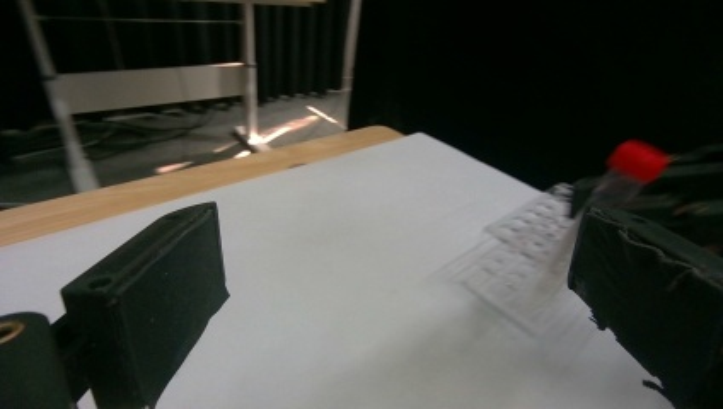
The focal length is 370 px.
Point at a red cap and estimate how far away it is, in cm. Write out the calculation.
Position in the image: (636, 159)
Endpoints: (631, 175), (645, 144)
Size in the image = sqrt((645 - 631)**2 + (175 - 144)**2) = 34 px
Actual size ~ 1.7 cm
Depth = focal length * actual size / size in the image = 370 * 1.7 / 34 = 18.5 cm
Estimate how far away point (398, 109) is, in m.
1.559
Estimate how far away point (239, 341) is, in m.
0.282
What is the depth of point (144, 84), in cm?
150.4
